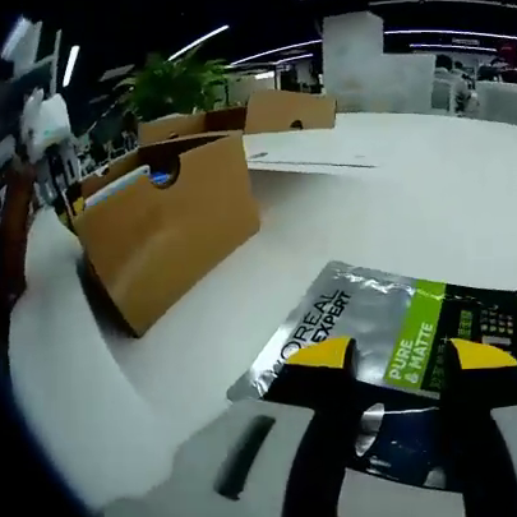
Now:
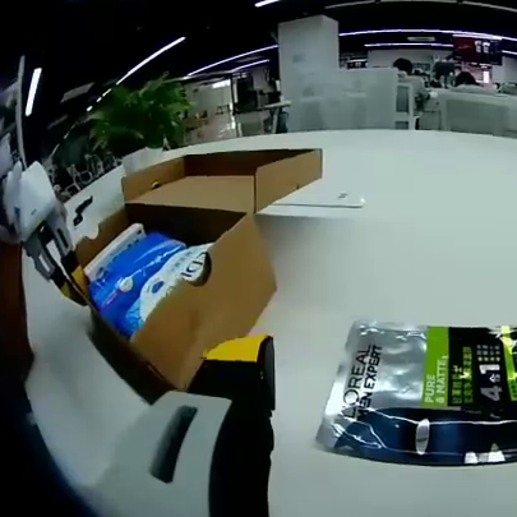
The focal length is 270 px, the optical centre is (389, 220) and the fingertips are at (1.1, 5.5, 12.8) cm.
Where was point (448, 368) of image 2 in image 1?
[435, 336]
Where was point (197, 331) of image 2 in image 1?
[149, 236]
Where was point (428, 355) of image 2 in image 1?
[410, 315]
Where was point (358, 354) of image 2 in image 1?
[319, 299]
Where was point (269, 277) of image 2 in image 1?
[253, 212]
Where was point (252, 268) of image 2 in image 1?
[229, 193]
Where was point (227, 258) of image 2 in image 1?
[200, 169]
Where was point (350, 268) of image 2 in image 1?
[344, 216]
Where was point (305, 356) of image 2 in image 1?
[261, 297]
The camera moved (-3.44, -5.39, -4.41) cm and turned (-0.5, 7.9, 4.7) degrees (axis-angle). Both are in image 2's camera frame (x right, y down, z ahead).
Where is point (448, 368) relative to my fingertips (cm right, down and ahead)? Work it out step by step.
Same point in image 1: (435, 336)
Lens distortion: too large to triangulate
Estimated depth ≈ 17.9 cm
Right of the camera ≈ 4.5 cm
Down from the camera ≈ 11.2 cm
From the fingertips = (right, down, depth) − fingertips = (4.5, 11.2, 17.9) − (1.1, 5.5, 12.8) = (3.4, 5.7, 5.1) cm
Would closing now pinch that exact spot? no
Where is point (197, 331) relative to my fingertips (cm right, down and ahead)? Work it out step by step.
Same point in image 1: (149, 236)
Lens distortion: too large to triangulate
Estimated depth ≈ 14.2 cm
Right of the camera ≈ -13.5 cm
Down from the camera ≈ 7.8 cm
From the fingertips = (right, down, depth) − fingertips = (-13.5, 7.8, 14.2) − (1.1, 5.5, 12.8) = (-14.6, 2.3, 1.4) cm
Would closing now pinch that exact spot? no
